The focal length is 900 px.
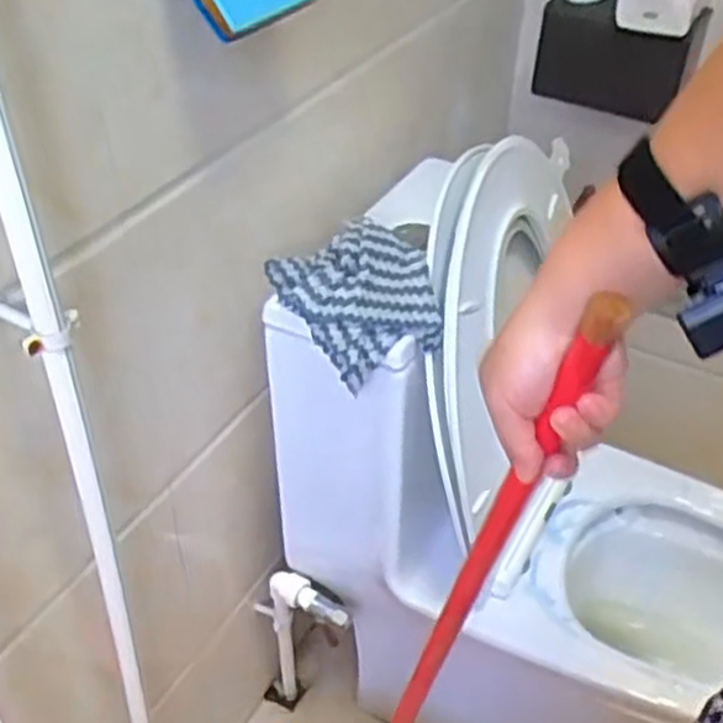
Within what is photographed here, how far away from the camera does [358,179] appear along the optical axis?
3.582ft

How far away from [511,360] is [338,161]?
0.591 metres

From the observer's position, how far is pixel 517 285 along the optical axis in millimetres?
997

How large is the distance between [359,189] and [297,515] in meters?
0.402

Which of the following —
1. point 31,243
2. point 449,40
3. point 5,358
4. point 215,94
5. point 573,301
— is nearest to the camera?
point 573,301

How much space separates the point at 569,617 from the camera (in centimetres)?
101.1

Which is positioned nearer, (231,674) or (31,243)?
(31,243)

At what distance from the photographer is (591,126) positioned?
4.438 feet

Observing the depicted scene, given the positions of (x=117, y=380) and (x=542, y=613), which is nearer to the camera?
(x=117, y=380)

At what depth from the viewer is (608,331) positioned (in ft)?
1.492

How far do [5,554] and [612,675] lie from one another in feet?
2.126

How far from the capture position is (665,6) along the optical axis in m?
1.132

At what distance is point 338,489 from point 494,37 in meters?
0.624

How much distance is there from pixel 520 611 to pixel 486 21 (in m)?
0.735

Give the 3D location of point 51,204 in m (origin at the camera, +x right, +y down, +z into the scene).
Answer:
(-0.228, -0.114, 0.678)

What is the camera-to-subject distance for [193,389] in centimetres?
91.4

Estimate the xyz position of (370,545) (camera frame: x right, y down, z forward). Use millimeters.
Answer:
(12, 225, 1075)

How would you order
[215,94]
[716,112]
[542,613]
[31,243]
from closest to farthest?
[716,112]
[31,243]
[215,94]
[542,613]

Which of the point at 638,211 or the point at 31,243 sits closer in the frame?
the point at 638,211

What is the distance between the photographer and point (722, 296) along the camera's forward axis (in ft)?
1.509

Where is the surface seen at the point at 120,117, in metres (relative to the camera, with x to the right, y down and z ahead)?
(-0.197, -0.198, 0.760)

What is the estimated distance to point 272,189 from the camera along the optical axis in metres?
0.950

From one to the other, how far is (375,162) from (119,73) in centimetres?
42.1
